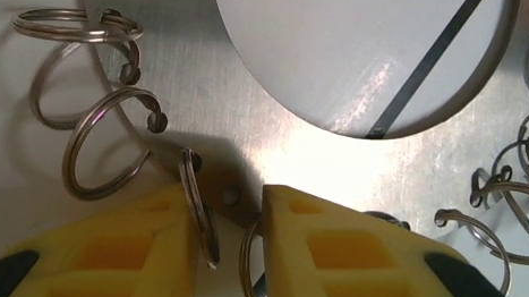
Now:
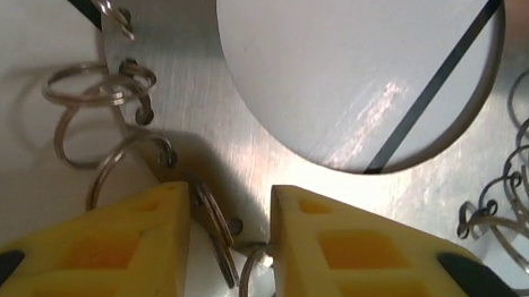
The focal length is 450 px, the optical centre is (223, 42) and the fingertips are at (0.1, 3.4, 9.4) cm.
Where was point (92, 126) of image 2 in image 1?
[73, 83]
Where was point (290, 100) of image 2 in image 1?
[289, 56]
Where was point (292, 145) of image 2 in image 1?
[291, 105]
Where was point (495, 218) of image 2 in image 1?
[510, 183]
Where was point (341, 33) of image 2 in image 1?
out of view
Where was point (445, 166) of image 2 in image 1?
[458, 129]
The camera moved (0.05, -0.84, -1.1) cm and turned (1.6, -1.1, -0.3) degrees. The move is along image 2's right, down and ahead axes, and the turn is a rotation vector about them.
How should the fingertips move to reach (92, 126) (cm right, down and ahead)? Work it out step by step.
Match in image 1: (73, 83)
Lens distortion: small
Corrected for the turn = (73, 83) rotated by (-1.6, 1.1, 0.3) degrees = (82, 95)
Parallax in y = 95 − 126 = -31 px
Pixels from centre = 95 − 42 = 53 px
Depth = (focal length × move down − pixels from centre × move ahead) ÷ parallax = (450 × (-0.84) − 53 × (-1.1)) ÷ (-31) = (-378 − (-58.3)) ÷ (-31) = -319.7 ÷ (-31) = 10.3 cm
Right of the camera = (x − centre x) × depth ÷ focal length = (92 − 223) × 10.3 ÷ 450 = -3.0 cm
Down from the camera = (y − centre y) × depth ÷ focal length = (126 − 42) × 10.3 ÷ 450 = 1.9 cm
Offset = (right, down, depth) − fingertips = (-3.0, 1.9, 10.3) − (0.1, 3.4, 9.4) = (-3.1, -1.5, 0.9) cm
If I closed now, would that point be between the fingertips? maybe
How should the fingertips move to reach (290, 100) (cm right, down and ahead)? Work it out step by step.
Match in image 1: (289, 56)
Lens distortion: small
Corrected for the turn = (289, 56) rotated by (-1.6, 1.1, 0.3) degrees = (298, 69)
Parallax in y = 69 − 100 = -31 px
Pixels from centre = 69 − 42 = 27 px
Depth = (focal length × move down − pixels from centre × move ahead) ÷ parallax = (450 × (-0.84) − 27 × (-1.1)) ÷ (-31) = (-378 − (-29.7)) ÷ (-31) = -348.3 ÷ (-31) = 11.2 cm
Right of the camera = (x − centre x) × depth ÷ focal length = (290 − 223) × 11.2 ÷ 450 = 1.7 cm
Down from the camera = (y − centre y) × depth ÷ focal length = (100 − 42) × 11.2 ÷ 450 = 1.4 cm
Offset = (right, down, depth) − fingertips = (1.7, 1.4, 11.2) − (0.1, 3.4, 9.4) = (1.6, -2.0, 1.8) cm
If I closed now, would that point be between the fingertips? no
